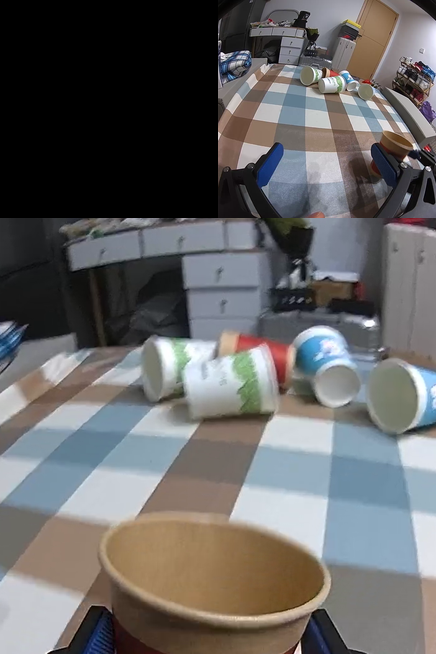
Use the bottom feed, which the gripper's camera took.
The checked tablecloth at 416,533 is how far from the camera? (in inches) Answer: 9.0in
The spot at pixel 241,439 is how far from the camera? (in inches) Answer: 13.5in
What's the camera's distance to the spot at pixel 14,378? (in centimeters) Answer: 46.6cm
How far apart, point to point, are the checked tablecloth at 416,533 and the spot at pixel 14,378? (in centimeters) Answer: 49.4cm
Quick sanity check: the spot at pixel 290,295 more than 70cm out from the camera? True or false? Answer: True
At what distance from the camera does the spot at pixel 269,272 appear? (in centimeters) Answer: 176.2cm
